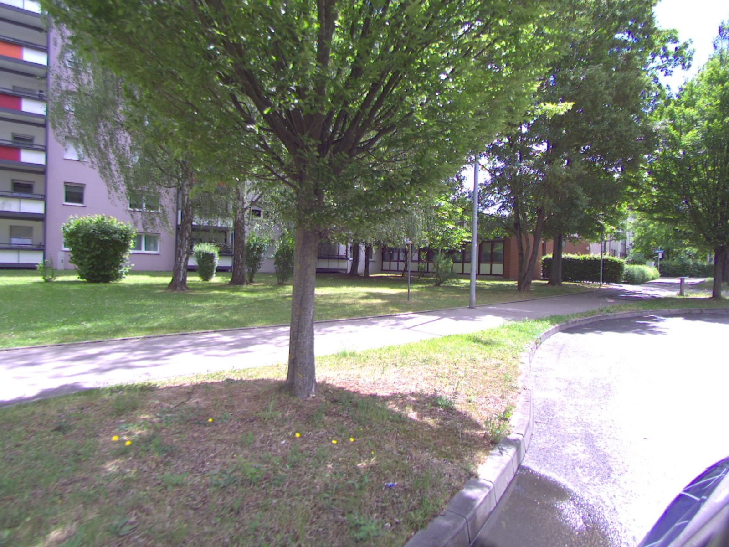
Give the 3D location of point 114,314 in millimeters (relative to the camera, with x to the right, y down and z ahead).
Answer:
(-5562, 883, 9689)

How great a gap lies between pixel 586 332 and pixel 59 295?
14.5m

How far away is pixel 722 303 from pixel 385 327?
14092 mm

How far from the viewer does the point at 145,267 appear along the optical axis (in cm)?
2986

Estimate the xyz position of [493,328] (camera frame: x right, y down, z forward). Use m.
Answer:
(2.72, 1.12, 9.85)

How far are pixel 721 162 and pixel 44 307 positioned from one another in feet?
71.8

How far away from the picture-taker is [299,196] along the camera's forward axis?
3.81 m

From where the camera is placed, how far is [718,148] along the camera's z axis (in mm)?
17896

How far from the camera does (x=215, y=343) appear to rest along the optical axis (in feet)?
24.1

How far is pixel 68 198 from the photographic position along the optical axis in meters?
29.0

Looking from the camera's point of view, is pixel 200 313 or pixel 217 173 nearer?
pixel 217 173

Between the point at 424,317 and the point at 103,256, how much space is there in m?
14.6

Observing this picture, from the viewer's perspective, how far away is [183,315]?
393 inches

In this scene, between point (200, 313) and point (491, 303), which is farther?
point (491, 303)

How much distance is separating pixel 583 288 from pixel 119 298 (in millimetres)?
21145

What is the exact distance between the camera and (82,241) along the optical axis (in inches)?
711

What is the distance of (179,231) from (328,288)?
6542 millimetres

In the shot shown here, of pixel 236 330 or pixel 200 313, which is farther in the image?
pixel 200 313

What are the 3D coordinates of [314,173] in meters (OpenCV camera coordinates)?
(-0.41, -0.77, 3.63)

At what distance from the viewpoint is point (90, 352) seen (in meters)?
6.41

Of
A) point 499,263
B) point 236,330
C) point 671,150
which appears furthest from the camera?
point 499,263

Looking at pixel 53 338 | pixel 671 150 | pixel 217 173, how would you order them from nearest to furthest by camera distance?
1. pixel 217 173
2. pixel 53 338
3. pixel 671 150

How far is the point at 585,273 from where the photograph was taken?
2985 cm
